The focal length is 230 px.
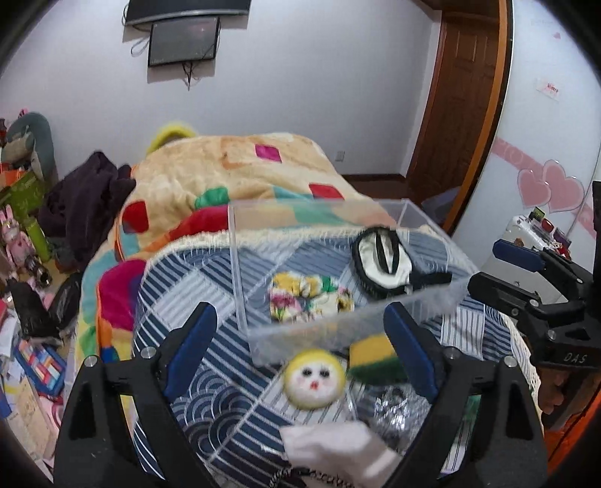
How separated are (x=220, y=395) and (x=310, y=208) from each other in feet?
0.738

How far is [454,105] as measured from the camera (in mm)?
1420

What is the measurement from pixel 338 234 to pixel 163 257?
0.247 m

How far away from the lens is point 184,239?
307 millimetres

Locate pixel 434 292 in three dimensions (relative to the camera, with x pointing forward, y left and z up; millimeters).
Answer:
(181, -120, -45)

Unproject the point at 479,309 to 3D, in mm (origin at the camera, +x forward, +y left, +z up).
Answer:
(248, -257, -97)

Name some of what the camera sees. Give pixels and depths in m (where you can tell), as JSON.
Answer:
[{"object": "floral scrunchie", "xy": [307, 297], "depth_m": 0.231}, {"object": "yellow-green sponge", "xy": [373, 359], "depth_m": 0.161}, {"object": "round yellow face puff", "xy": [314, 377], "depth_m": 0.147}, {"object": "clear plastic box", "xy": [258, 337]}, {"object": "black-and-white eye mask", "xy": [379, 261], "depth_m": 0.277}, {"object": "wooden door", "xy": [462, 106], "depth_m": 1.343}]

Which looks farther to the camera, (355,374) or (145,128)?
(145,128)

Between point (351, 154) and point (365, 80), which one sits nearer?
point (365, 80)

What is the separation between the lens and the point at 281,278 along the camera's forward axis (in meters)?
0.242

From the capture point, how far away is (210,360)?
17.4 centimetres

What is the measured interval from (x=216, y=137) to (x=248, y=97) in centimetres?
77.0

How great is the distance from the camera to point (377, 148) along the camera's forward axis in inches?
76.16

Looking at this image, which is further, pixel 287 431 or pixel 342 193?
pixel 342 193

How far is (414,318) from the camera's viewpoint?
8.45 inches

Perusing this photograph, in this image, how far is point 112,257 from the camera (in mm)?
400

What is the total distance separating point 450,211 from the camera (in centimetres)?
119.6

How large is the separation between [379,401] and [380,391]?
10 mm
